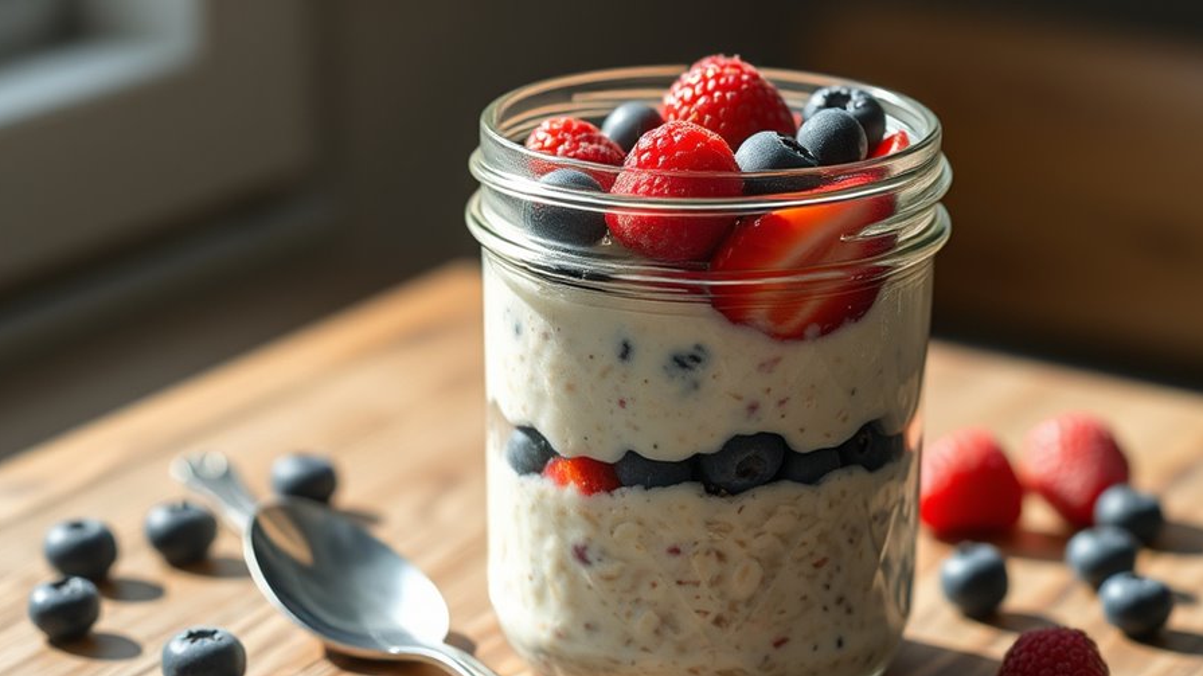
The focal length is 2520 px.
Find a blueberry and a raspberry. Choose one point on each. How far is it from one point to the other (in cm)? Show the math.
Blueberry: at (852, 106), depth ≈ 44.9 cm
Raspberry: at (649, 183), depth ≈ 41.6 cm
Offset across the image ≈ 4.0 cm
Depth offset = 44.9 - 41.6 = 3.3 cm
Distance = sqrt(offset across the image^2 + depth offset^2) = sqrt(4.0^2 + 3.3^2) = 5.2 cm
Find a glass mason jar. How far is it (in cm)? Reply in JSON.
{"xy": [709, 419], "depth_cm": 42.6}
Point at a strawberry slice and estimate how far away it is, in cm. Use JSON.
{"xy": [796, 261], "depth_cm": 41.8}
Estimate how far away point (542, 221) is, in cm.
42.8
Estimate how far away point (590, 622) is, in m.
0.45
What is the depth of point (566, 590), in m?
0.45
